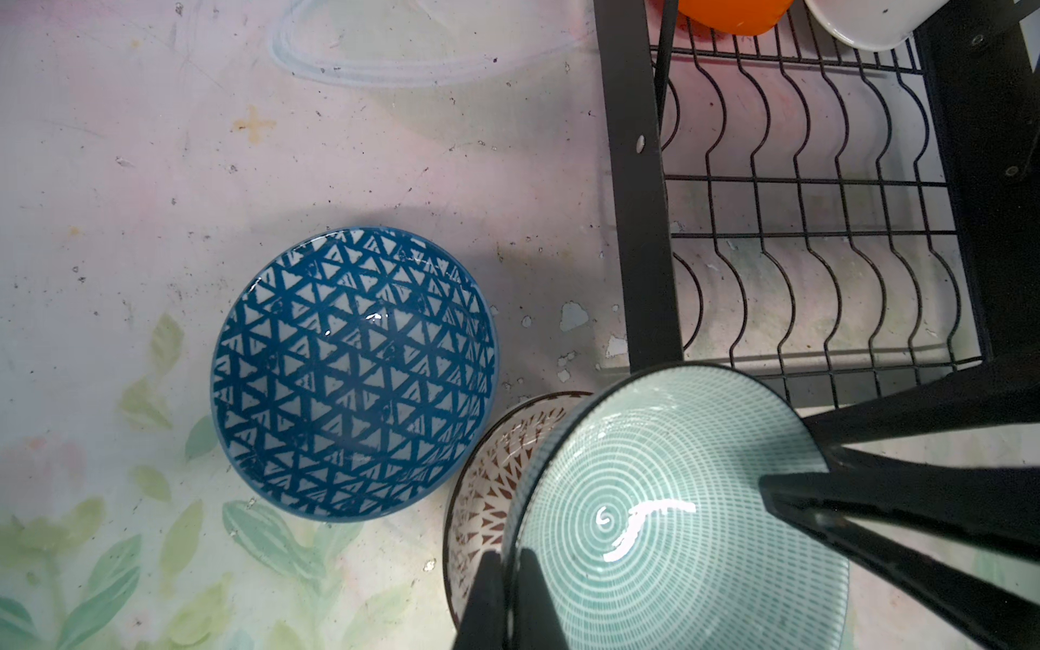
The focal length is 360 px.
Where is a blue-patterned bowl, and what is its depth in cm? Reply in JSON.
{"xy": [355, 355], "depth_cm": 19.7}
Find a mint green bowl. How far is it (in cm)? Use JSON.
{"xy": [669, 563], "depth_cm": 13.5}
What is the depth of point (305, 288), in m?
0.174
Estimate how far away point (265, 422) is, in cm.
16.1
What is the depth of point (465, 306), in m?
0.169
